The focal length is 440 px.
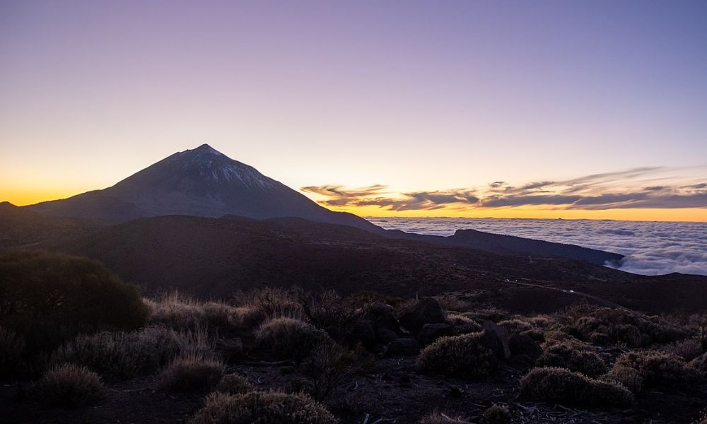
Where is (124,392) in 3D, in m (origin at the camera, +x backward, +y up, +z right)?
(-5.45, -2.26, -2.88)

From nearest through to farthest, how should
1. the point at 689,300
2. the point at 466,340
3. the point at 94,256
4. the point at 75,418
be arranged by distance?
the point at 75,418 < the point at 466,340 < the point at 689,300 < the point at 94,256

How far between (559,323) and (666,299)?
20818 millimetres

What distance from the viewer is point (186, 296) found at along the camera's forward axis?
24.3 meters

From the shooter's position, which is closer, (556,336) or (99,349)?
(99,349)

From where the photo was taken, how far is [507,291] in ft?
87.4

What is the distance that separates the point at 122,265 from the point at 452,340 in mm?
34188

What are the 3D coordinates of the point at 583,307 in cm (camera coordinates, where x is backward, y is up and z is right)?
(-1576, -347, 833)

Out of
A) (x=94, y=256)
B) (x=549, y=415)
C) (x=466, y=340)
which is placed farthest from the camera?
(x=94, y=256)

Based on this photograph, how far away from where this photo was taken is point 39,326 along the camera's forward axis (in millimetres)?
6434

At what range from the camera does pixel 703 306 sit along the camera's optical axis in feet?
84.6

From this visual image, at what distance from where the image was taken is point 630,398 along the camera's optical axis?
19.0ft

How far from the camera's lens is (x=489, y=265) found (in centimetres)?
4228

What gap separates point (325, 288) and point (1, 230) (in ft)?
134

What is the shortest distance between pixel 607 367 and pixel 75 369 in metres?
8.04

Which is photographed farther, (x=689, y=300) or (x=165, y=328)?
(x=689, y=300)

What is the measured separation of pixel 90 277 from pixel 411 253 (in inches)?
1473

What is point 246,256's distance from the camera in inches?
1420

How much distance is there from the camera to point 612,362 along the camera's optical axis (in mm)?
8312

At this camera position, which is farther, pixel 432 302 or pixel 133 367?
pixel 432 302

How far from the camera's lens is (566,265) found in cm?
4941

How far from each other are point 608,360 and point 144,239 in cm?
3978

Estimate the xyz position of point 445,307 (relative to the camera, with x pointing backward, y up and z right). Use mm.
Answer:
(-17094, -3763, 3625)
